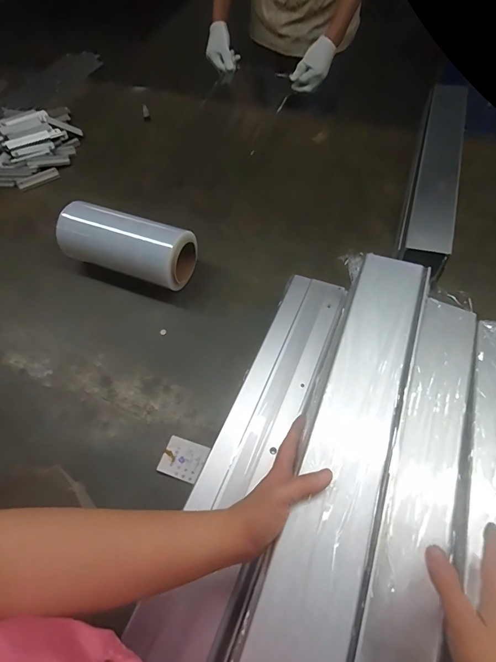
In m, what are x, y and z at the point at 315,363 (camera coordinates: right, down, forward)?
(0.095, 0.047, 0.517)

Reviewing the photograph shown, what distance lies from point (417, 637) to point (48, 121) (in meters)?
1.23

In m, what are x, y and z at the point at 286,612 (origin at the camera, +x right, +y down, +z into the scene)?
(0.031, 0.223, 0.287)

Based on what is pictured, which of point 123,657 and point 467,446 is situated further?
point 467,446

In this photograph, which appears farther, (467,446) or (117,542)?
(467,446)

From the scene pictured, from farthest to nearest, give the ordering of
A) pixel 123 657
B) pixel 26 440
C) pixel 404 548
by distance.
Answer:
pixel 26 440, pixel 404 548, pixel 123 657

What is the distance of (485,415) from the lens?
18.14 inches

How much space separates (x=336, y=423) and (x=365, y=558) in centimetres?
11.6

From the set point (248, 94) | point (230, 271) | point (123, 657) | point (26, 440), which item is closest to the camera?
point (123, 657)

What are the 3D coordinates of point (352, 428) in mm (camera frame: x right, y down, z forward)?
(104, 97, 362)

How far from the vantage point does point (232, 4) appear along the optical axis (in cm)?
103.5

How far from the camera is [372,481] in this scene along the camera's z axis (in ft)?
1.09

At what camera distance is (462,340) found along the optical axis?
51.5 centimetres

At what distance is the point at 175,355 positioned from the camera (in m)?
0.64

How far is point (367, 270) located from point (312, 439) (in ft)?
0.77

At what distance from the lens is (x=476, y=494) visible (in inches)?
16.35

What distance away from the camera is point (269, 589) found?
0.30 meters

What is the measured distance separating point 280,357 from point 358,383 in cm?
16.0

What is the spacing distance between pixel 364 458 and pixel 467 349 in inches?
10.74

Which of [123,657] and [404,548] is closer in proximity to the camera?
[123,657]

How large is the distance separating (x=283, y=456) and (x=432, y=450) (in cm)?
19.7

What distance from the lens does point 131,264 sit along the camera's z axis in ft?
2.29

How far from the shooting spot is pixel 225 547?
309 mm
